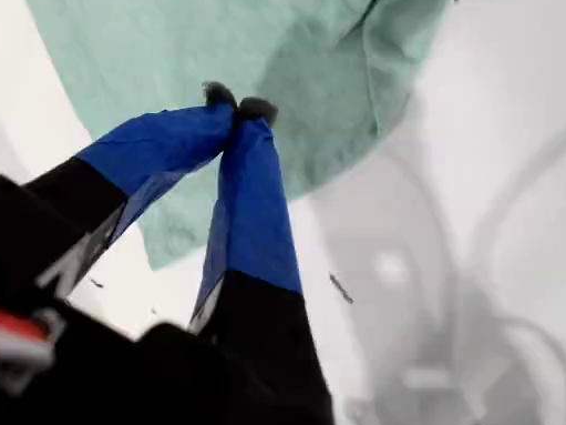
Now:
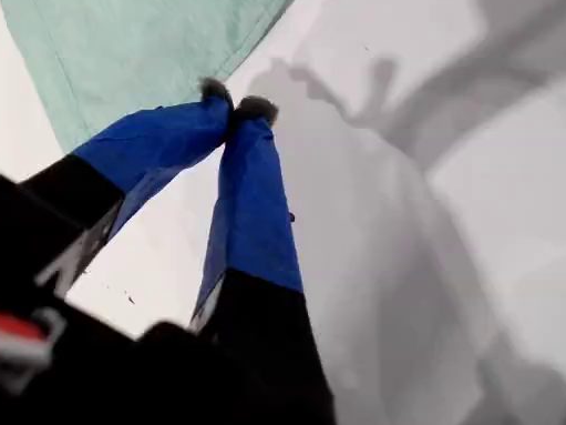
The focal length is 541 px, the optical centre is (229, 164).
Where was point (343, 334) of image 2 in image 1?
[390, 355]
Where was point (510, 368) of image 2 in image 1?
[511, 381]
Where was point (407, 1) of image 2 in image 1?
[459, 140]
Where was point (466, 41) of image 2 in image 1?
[501, 174]
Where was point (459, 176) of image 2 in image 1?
[487, 259]
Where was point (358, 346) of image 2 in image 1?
[401, 364]
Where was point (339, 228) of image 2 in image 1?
[393, 282]
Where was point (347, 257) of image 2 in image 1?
[397, 303]
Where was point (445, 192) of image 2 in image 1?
[477, 268]
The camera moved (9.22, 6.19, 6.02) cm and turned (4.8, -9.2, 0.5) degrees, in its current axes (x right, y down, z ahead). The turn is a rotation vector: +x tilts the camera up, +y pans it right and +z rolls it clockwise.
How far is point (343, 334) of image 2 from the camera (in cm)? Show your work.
Match in image 1: (390, 355)
Lens distortion: small
With the camera's turn undone = (390, 355) rotated by (-4.8, 9.2, -0.5) degrees = (500, 421)
Disparity in x = 500 - 343 = 157 px
Pixels from centre = 500 - 229 = 271 px
Depth = (focal length · move right - pixels from centre · move ahead) / disparity = (541 · 9.22 - 271 · 6.02) / 157 = (4988.02 - 1631.42) / 157 = 3356.6 / 157 = 21.4 cm
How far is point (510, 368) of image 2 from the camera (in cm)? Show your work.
Match in image 1: (511, 381)
Lens distortion: small
With the camera's turn undone = (511, 381) rotated by (-4.8, 9.2, -0.5) degrees = (650, 460)
Disparity in x = 650 - 510 = 140 px
Pixels from centre = 650 - 229 = 421 px
Depth = (focal length · move right - pixels from centre · move ahead) / disparity = (541 · 9.22 - 421 · 6.02) / 140 = (4988.02 - 2534.42) / 140 = 2453.6 / 140 = 17.5 cm
